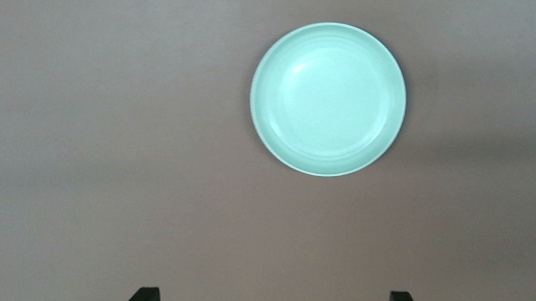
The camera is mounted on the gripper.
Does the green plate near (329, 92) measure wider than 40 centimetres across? no
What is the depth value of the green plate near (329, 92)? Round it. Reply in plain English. The green plate near (329, 92) sits 52 centimetres from the camera.
